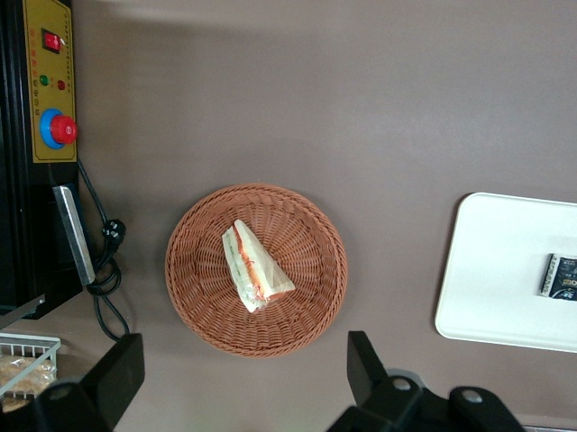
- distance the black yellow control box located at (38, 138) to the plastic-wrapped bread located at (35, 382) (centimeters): 43.7
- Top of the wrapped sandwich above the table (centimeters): 12.7
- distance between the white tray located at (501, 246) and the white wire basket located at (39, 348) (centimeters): 84.8
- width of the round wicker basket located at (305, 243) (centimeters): 28.8
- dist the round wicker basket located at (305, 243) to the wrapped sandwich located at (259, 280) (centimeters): 12.1
